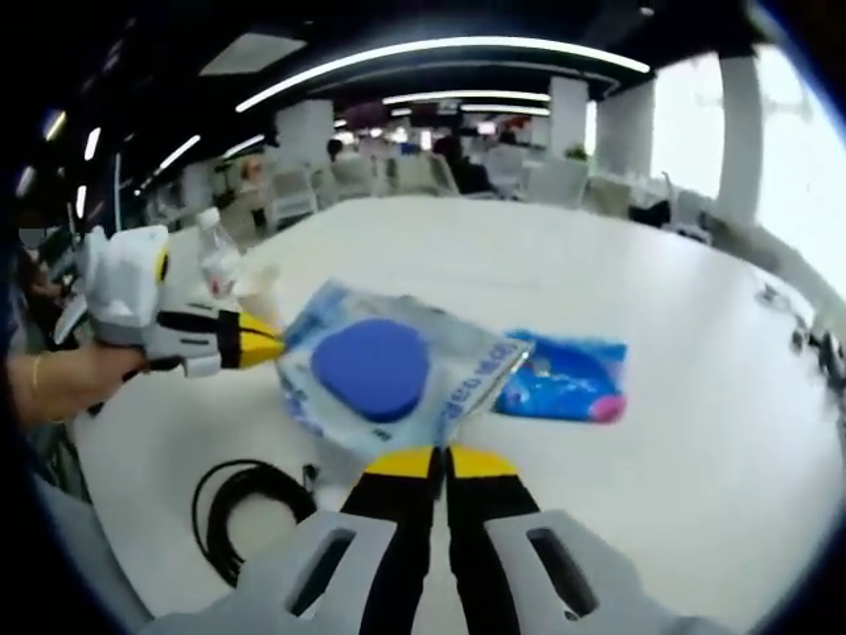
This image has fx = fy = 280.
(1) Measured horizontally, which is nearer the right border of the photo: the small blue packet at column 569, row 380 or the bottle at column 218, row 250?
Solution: the small blue packet
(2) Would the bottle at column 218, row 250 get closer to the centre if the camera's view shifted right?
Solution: no
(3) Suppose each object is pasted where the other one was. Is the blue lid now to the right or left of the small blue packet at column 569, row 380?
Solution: right
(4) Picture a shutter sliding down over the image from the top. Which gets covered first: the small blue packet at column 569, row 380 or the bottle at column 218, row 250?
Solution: the bottle
